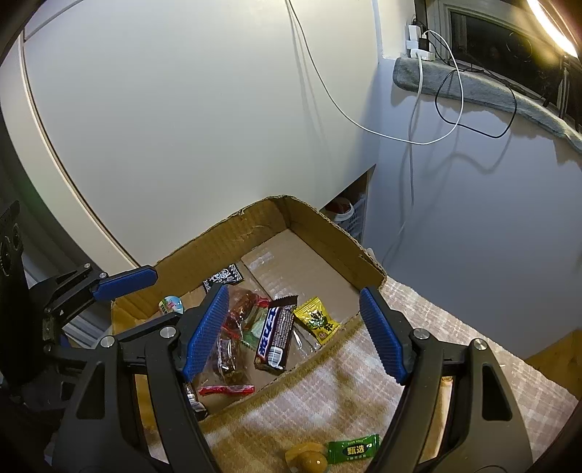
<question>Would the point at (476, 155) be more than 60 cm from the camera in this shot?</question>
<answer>No</answer>
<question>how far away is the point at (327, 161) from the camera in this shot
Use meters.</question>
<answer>Approx. 0.453 m</answer>
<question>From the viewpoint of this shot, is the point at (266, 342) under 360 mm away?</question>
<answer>Yes</answer>
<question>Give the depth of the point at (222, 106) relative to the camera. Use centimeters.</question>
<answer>Approx. 24.3 cm</answer>
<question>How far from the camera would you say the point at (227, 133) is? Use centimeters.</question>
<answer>Approx. 27.0 cm</answer>
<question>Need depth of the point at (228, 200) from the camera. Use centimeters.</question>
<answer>Approx. 32.6 cm</answer>
